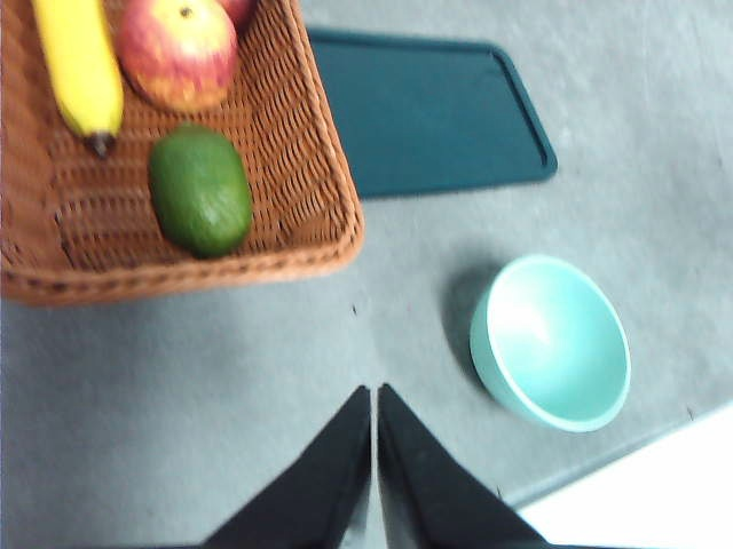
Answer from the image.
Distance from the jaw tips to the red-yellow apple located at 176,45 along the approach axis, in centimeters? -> 22.4 centimeters in the pointing direction.
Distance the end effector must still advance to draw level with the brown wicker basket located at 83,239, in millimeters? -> Looks like 183 millimeters.
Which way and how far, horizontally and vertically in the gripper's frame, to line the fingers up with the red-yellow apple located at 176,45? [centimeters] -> You'd move 11.5 centimeters to the left and 9.0 centimeters up.
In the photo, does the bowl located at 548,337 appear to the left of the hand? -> no
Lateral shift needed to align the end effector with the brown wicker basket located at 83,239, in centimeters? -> Maybe 16.8 centimeters to the left.
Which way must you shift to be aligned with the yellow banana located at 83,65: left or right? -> Pretty sure it's left.
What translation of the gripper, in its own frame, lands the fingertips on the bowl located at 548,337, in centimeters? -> The TCP reaches the bowl located at 548,337 after a tool-frame translation of 13.9 centimeters to the right, 12.5 centimeters down and 27.4 centimeters forward.
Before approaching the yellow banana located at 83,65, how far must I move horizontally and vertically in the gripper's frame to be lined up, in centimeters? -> In gripper coordinates, pointing the fingers straight at the yellow banana located at 83,65 calls for a shift of 16.4 centimeters to the left and 7.9 centimeters up.
